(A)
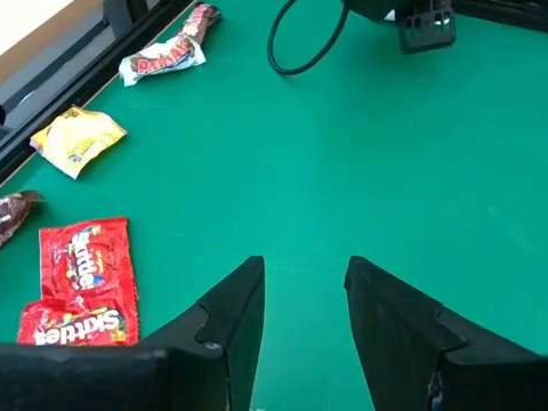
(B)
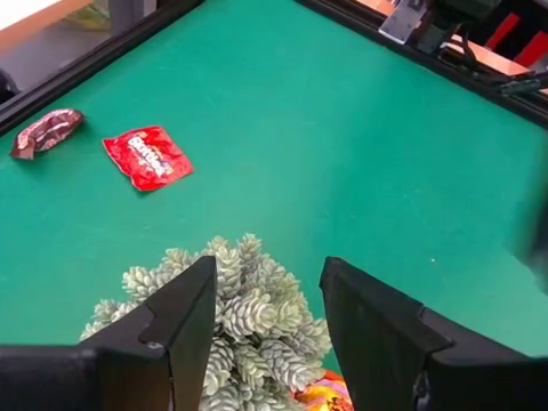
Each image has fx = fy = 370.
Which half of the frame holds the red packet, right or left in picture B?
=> left
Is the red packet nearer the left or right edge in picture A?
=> left
